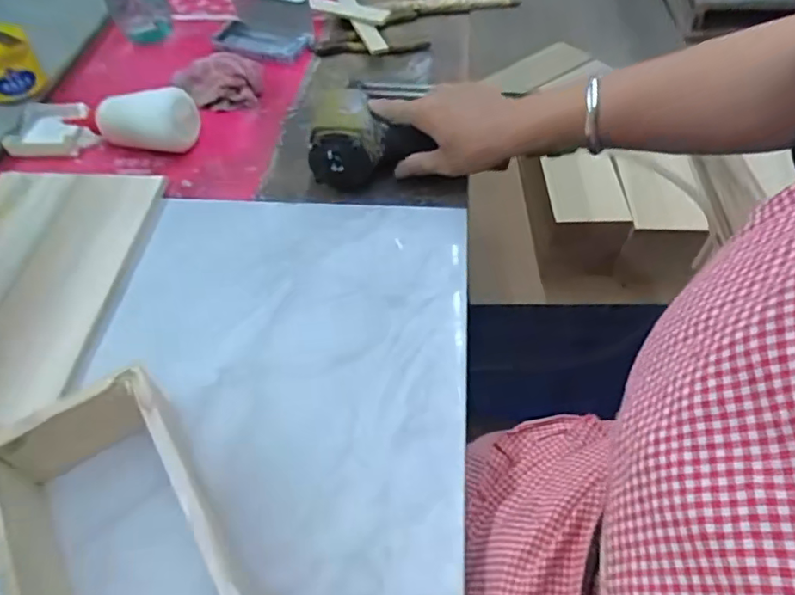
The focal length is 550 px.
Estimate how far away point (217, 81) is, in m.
0.626
